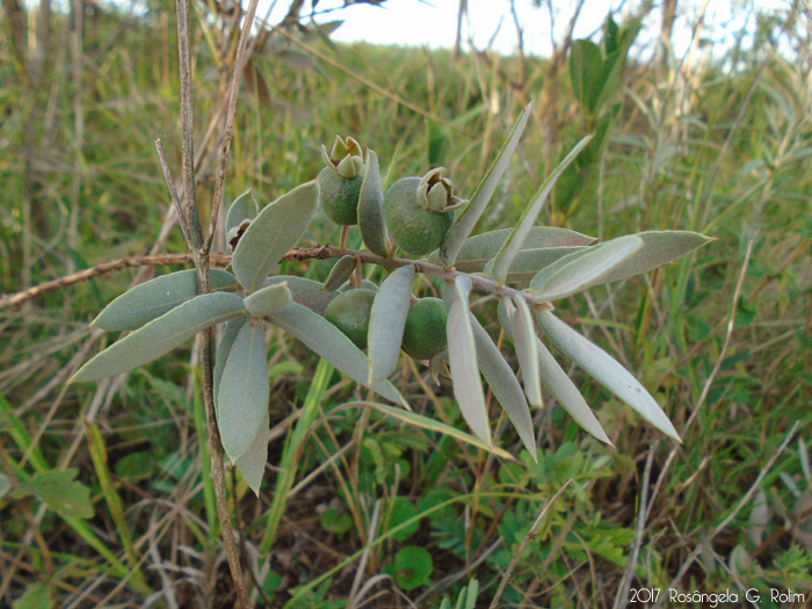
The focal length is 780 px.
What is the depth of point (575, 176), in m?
0.39
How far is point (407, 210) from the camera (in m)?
0.23
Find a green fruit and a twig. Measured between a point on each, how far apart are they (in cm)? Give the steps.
Green fruit: at (420, 211), depth ≈ 23.3 cm
Twig: at (526, 543), depth ≈ 29.7 cm
Difference across the image ≈ 12.6 cm
Depth difference = 29.7 - 23.3 = 6.4 cm
Total distance = √(difference across the image² + depth difference²) = √(12.6² + 6.4²) = 14.1 cm
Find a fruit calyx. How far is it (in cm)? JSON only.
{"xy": [437, 193], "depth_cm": 23.2}
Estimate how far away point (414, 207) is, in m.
0.23
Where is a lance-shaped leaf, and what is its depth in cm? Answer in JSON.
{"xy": [162, 334], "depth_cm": 21.6}
